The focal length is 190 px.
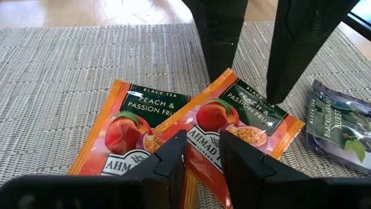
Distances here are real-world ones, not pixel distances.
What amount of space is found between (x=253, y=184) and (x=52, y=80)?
0.520ft

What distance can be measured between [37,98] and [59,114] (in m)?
0.025

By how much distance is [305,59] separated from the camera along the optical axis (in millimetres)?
93

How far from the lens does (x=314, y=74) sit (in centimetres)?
16.8

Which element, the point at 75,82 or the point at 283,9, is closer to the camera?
the point at 283,9

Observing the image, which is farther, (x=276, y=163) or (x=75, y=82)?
(x=75, y=82)

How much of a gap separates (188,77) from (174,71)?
0.045 feet

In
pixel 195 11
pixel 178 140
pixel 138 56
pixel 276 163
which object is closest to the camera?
pixel 276 163

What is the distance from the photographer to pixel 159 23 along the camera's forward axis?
198mm

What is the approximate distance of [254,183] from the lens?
0.063 metres

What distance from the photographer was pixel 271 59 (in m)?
0.093

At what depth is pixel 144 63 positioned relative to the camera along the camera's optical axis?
16.2 cm

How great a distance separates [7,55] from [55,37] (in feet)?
0.130

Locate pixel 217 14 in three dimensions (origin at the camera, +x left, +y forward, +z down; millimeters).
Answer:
(-21, 132, -64)

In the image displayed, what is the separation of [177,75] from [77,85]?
78mm

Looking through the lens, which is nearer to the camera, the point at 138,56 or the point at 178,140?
the point at 178,140

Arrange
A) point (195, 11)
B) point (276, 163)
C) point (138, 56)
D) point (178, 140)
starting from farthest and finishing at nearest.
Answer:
point (138, 56)
point (195, 11)
point (178, 140)
point (276, 163)

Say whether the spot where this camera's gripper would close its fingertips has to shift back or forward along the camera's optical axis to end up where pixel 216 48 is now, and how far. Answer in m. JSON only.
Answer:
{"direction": "forward", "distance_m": 0.024}

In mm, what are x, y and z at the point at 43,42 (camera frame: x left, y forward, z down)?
(132, 170, -58)

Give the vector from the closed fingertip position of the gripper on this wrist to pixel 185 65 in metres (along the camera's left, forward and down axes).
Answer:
(0.012, 0.053, -0.054)

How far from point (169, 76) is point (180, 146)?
8.3 cm

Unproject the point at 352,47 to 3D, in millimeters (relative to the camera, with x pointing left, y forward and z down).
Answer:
(-175, 197, -63)

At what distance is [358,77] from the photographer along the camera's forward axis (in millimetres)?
169

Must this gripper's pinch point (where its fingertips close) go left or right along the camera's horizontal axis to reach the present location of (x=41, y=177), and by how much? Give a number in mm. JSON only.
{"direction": "left", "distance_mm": 37}

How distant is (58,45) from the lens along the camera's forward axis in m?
0.169

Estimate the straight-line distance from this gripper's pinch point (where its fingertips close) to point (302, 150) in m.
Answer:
0.068

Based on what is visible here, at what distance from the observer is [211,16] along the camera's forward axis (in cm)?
12.9
